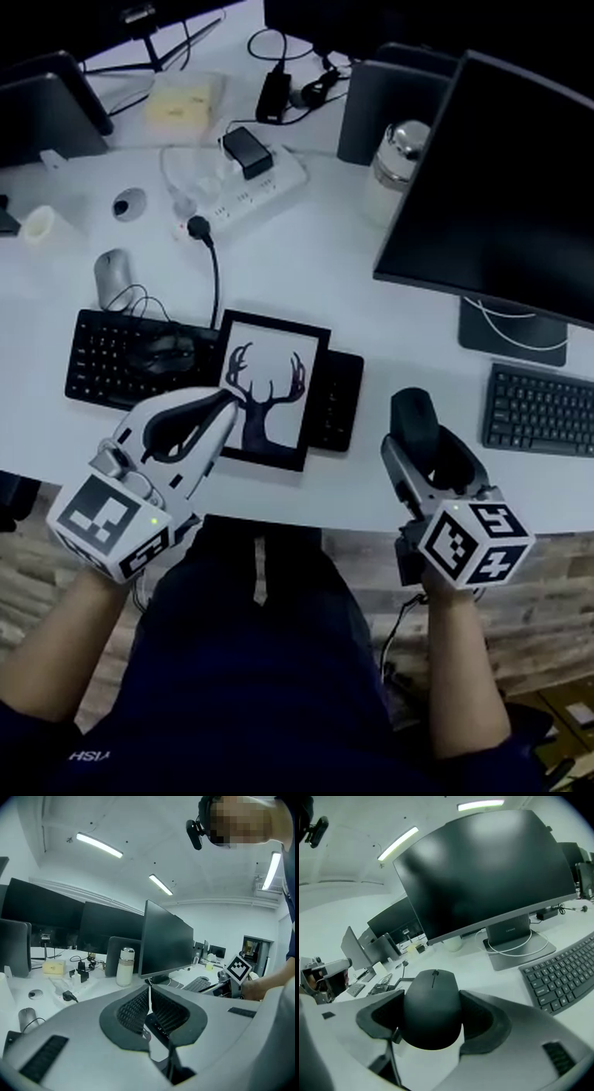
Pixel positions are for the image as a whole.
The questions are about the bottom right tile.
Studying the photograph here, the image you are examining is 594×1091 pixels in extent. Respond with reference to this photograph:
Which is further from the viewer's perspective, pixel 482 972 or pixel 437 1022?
pixel 482 972

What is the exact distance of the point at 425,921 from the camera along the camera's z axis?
249 mm

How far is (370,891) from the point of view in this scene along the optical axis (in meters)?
1.958

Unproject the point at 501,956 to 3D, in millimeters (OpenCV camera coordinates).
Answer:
(174, 41, 256)

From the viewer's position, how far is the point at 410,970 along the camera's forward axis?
1.412 ft

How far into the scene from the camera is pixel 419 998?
8.6cm

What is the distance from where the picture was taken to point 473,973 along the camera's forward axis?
26.0 cm

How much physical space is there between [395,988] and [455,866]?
1.437ft

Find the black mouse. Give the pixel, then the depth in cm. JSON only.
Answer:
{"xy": [431, 1005], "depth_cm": 8.0}

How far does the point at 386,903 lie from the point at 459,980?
341.2 centimetres

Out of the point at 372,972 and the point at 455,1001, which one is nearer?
the point at 455,1001

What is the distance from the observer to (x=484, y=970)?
0.832 ft

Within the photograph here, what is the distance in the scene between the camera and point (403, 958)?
0.652 m

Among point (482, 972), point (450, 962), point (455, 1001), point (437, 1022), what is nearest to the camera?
point (437, 1022)

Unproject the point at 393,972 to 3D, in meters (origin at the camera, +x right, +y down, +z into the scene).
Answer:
(-0.346, 0.196, 0.495)

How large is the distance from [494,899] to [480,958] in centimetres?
19.8

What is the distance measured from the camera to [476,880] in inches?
7.19

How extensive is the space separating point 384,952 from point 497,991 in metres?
0.830
